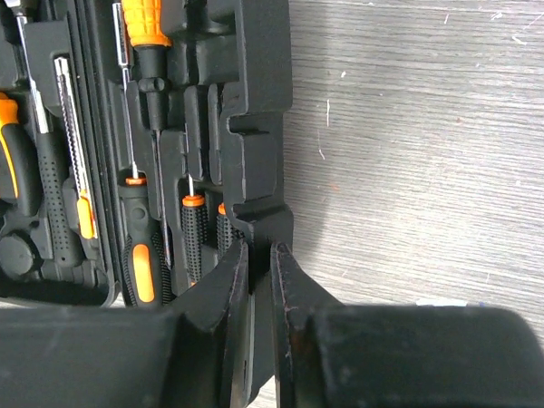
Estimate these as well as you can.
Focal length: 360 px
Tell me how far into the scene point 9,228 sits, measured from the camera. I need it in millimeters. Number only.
284
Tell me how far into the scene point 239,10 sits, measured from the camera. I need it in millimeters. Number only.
122
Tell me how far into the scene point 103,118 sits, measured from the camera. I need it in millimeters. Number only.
209
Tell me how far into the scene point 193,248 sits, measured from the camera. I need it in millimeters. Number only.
171
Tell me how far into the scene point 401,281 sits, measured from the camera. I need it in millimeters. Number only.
247
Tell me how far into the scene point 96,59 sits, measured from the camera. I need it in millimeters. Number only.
204
